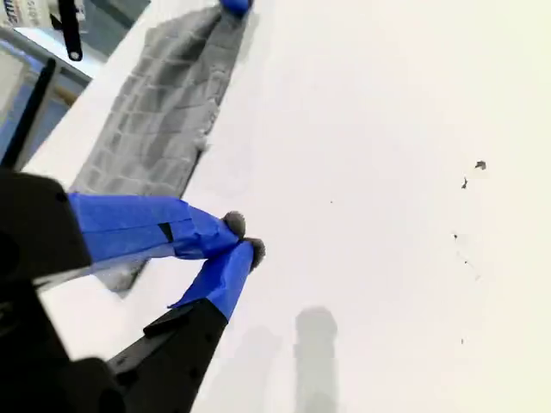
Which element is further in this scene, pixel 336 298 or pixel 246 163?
pixel 246 163

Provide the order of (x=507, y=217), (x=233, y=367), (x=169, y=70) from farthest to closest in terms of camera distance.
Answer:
(x=169, y=70), (x=233, y=367), (x=507, y=217)

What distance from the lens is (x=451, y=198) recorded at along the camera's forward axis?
14.6cm

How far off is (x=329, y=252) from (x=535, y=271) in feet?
0.26

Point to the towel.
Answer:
[163, 113]

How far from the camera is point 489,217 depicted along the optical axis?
13.5cm

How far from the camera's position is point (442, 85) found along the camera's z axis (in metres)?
0.17

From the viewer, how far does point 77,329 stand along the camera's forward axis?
288 millimetres

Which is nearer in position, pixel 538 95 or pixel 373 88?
pixel 538 95

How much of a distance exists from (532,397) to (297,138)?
15.4 centimetres

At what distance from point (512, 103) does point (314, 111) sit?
99 mm

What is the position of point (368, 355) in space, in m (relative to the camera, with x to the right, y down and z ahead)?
(0.034, 0.056, 0.146)

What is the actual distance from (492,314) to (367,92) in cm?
11.8

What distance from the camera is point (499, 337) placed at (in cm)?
12.1

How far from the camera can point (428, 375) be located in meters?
0.13

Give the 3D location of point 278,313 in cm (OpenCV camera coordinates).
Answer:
(0.0, 5.0, 18.1)

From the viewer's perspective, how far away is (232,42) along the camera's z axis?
0.31 m

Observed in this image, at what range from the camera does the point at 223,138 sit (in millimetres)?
265
